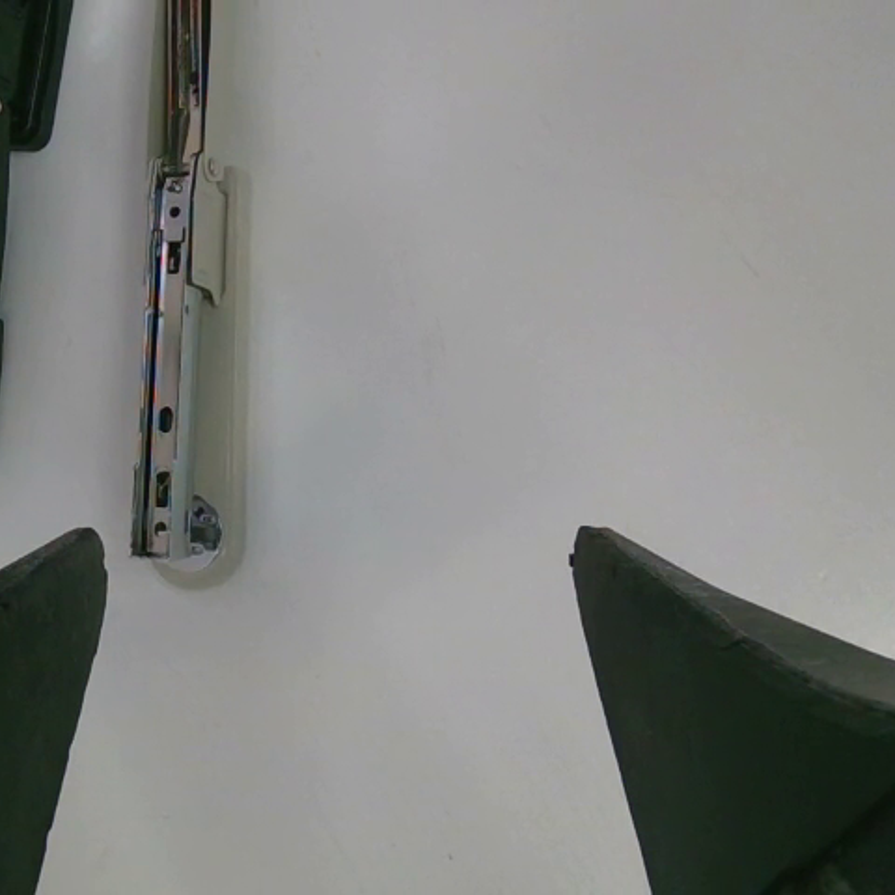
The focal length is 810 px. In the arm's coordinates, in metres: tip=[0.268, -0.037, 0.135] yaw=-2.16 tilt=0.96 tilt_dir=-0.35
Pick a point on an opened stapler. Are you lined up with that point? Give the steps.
Opened stapler: pixel (178, 355)
Where the gripper would land, going straight down: (466, 519)
Gap right in the picture ≈ -0.092 m
Gap up in the picture ≈ 0.055 m
Picture right, in the arm's axes = (cos(yaw), sin(yaw)) = (cos(-2.16), sin(-2.16)) = (-0.556, -0.831)
Picture up, in the arm's axes = (-sin(yaw), cos(yaw)) = (0.831, -0.556)
Move = gap right * picture right + gap up * picture up = -0.092 * (-0.556, -0.831) + 0.055 * (0.831, -0.556) = (0.097, 0.046) m
Target = tip + move = (0.268, -0.037) + (0.097, 0.046) = (0.365, 0.009) m
Length of the move = sqrt(0.097^2 + 0.046^2) = 0.107 m
Lined up (within 0.02 m)? 0.107 >= 0.02, so no
